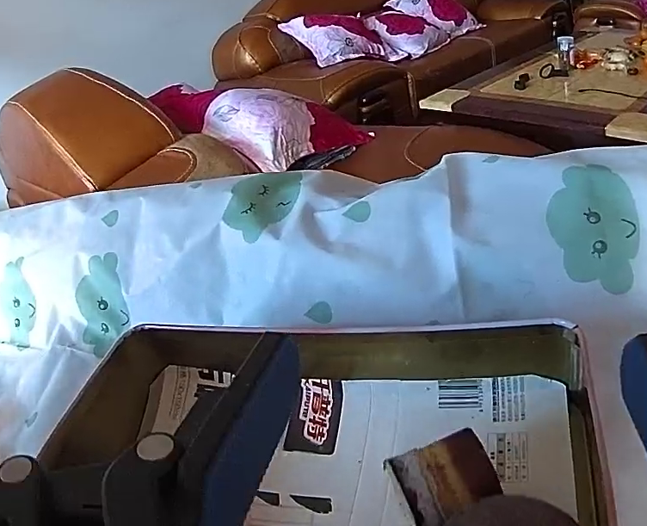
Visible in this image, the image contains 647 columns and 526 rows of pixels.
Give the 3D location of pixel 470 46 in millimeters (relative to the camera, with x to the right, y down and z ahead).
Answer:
(725, -1111, 2479)

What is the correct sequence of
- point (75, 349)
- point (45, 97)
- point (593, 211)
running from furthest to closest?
point (45, 97) > point (75, 349) > point (593, 211)

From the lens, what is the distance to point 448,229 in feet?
0.791

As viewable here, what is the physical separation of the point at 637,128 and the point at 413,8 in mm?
1922

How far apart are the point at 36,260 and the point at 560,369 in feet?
1.095

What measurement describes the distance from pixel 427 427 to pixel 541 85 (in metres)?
1.591

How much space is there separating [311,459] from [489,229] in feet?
0.427

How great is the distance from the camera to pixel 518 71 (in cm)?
168.7

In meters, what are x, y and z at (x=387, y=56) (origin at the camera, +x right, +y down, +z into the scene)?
(0.274, -0.959, 2.324)

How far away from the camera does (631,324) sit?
0.669 feet

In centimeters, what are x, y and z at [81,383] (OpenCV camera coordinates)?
(-14.5, 7.2, 28.3)

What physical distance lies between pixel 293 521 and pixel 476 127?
1.446 metres

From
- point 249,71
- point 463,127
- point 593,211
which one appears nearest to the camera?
point 593,211

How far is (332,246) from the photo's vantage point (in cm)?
25.8

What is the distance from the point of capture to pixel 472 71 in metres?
2.412

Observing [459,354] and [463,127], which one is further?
[463,127]

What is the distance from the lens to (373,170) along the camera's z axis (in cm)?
137.8

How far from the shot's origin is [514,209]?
0.234 metres

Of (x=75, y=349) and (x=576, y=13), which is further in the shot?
(x=576, y=13)

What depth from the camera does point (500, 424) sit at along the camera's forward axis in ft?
0.641

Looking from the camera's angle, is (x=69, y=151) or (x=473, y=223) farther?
(x=69, y=151)

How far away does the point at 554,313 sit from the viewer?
218 millimetres

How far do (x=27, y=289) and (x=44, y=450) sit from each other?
19.7 centimetres
